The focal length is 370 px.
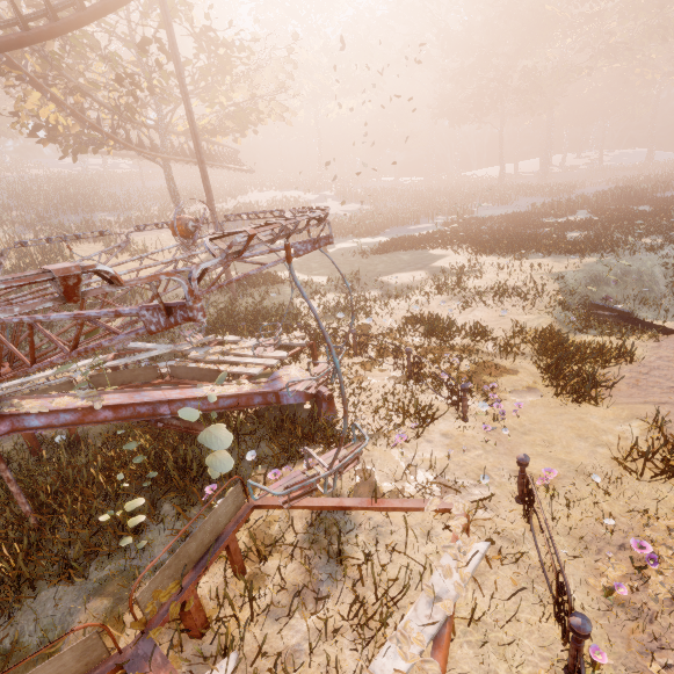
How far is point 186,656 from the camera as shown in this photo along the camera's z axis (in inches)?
153

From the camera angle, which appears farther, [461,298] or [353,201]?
[353,201]

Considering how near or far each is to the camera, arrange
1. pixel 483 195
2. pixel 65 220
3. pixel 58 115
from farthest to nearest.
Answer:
pixel 483 195, pixel 65 220, pixel 58 115

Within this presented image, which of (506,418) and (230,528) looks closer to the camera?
(230,528)

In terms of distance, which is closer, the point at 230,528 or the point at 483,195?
the point at 230,528

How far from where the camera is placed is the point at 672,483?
490 centimetres

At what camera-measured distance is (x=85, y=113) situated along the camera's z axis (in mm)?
19498

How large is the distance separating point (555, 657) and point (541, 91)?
60304 mm

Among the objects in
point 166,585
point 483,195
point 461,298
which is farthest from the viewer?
point 483,195

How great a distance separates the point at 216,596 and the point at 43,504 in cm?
407

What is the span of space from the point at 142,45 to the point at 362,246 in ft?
48.2

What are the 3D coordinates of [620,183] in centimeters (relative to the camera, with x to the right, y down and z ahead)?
(3973, -2143, 5069)

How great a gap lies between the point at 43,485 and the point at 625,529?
8.35 metres

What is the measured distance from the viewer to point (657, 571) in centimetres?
384

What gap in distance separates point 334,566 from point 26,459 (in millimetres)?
7538

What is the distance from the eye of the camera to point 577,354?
8358 millimetres

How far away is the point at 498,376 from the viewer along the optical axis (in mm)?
8151

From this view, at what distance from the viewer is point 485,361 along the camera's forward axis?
8.89 m

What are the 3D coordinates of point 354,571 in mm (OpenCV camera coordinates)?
(217, 2811, 4439)

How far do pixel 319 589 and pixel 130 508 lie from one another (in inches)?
97.7

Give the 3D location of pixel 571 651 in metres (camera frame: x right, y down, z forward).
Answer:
(2.00, 2.67, 3.08)

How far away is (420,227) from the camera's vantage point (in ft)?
99.8

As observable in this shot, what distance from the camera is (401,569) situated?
14.3 feet
